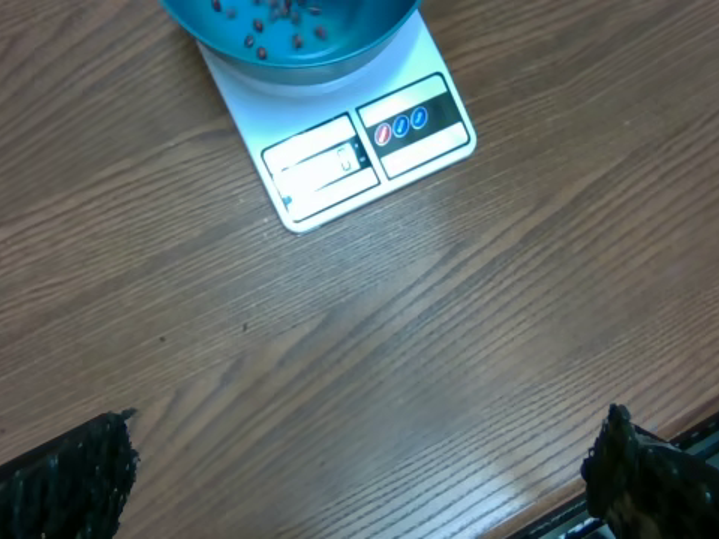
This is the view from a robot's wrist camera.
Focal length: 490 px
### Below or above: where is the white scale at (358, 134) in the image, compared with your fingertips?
above

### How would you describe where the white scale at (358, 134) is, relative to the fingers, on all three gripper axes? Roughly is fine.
left: 1 cm, then up: 1 cm, then forward: 28 cm

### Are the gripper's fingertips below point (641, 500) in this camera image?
no

